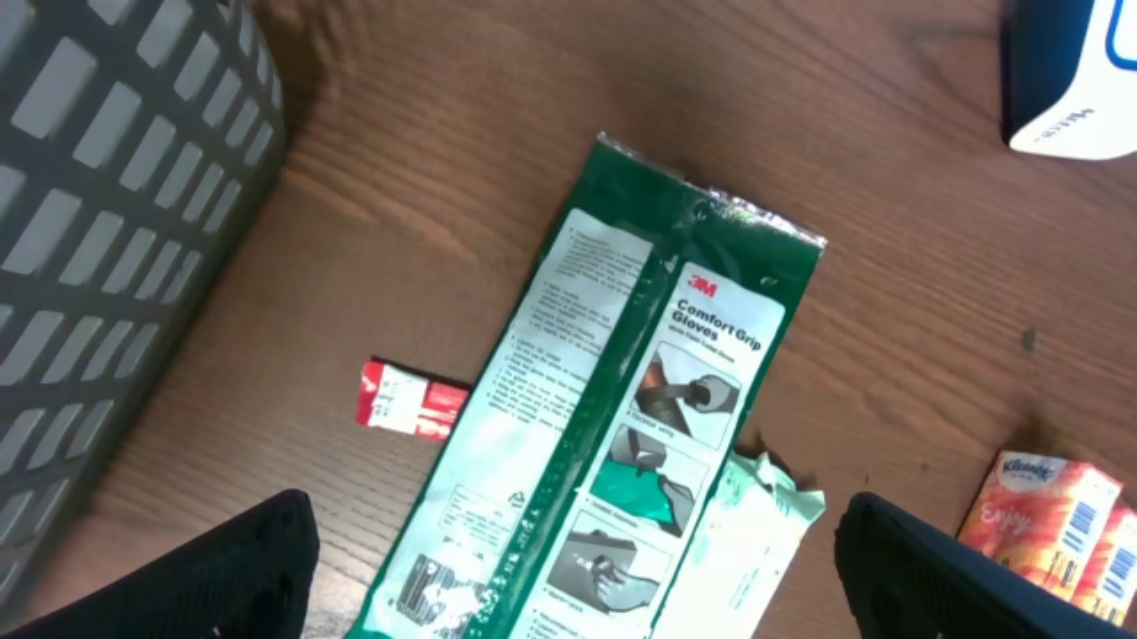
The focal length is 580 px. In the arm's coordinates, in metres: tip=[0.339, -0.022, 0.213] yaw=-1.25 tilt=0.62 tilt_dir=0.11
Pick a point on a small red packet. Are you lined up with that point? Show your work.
Small red packet: pixel (413, 402)
Where the gripper would land, going straight down: (511, 446)
Error right in the image ≈ -0.052 m
Error up in the image ≈ 0.022 m
Image right, in the arm's axes = (cos(yaw), sin(yaw)) = (cos(-1.25), sin(-1.25)) = (0.315, -0.949)
Image up, in the arm's axes = (-sin(yaw), cos(yaw)) = (0.949, 0.315)
Move = error right · image right + error up · image up = -0.052 · (0.315, -0.949) + 0.022 · (0.949, 0.315) = (0.004, 0.056) m
New position = tip + move = (0.339, -0.022) + (0.004, 0.056) = (0.343, 0.034) m
Distance to move = √(0.004² + 0.056²) = 0.056 m
Lined up (within 0.02 m)? 0.056 ≥ 0.02, so no
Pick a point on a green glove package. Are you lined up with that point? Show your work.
Green glove package: pixel (539, 552)
Where the gripper would land, going straight down: (511, 446)
Error right in the image ≈ 0.015 m
Error up in the image ≈ -0.051 m
Image right, in the arm's axes = (cos(yaw), sin(yaw)) = (cos(-1.25), sin(-1.25)) = (0.315, -0.949)
Image up, in the arm's axes = (-sin(yaw), cos(yaw)) = (0.949, 0.315)
Move = error right · image right + error up · image up = 0.015 · (0.315, -0.949) + (-0.051) · (0.949, 0.315) = (-0.044, -0.030) m
New position = tip + move = (0.339, -0.022) + (-0.044, -0.030) = (0.295, -0.052) m
Distance to move = √((-0.044)² + (-0.030)²) = 0.053 m
Lined up (within 0.02 m)? 0.053 ≥ 0.02, so no
